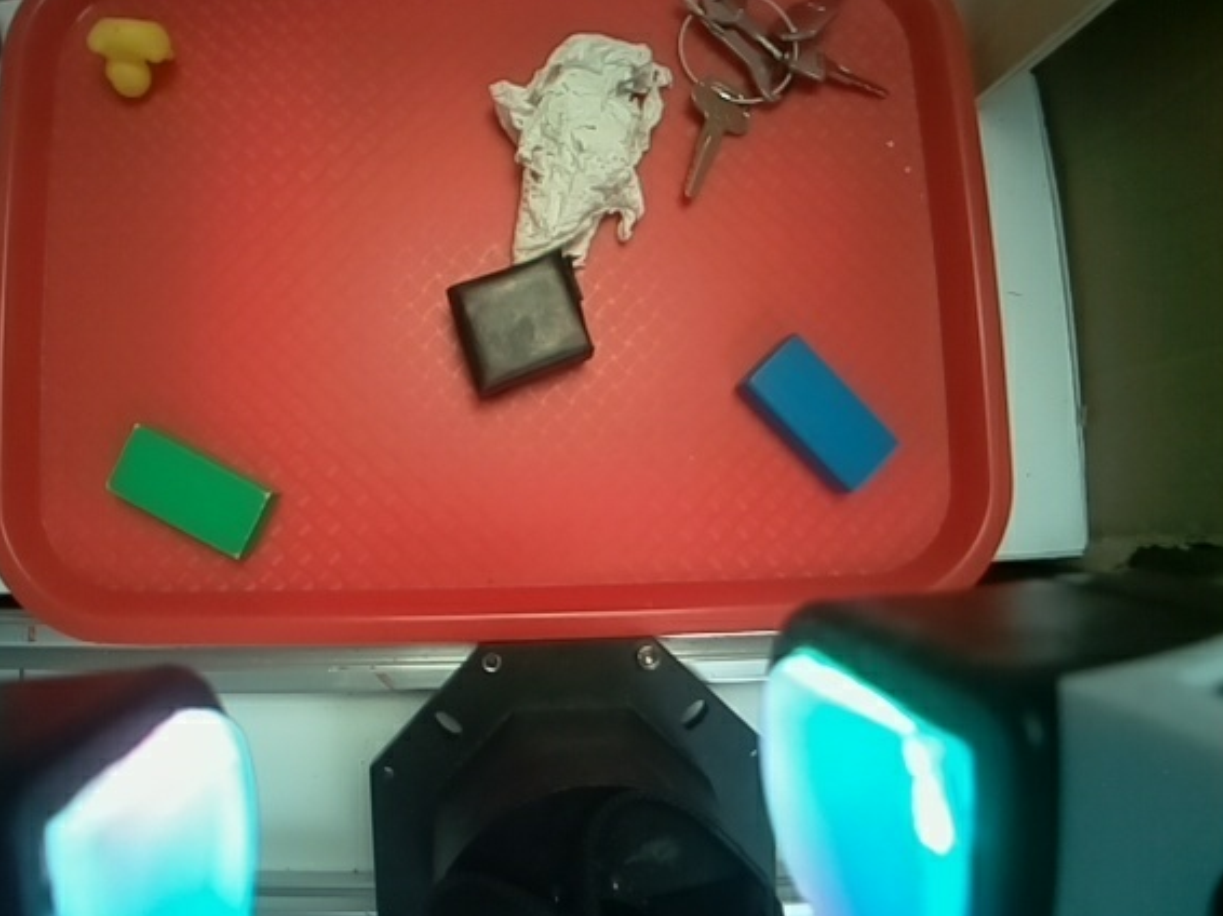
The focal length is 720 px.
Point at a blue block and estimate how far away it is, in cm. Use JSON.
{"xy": [820, 411], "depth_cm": 27.1}
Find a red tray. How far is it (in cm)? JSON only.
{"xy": [487, 588], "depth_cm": 27.5}
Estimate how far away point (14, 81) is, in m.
0.268
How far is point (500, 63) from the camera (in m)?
0.284
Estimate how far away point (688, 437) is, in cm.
27.9
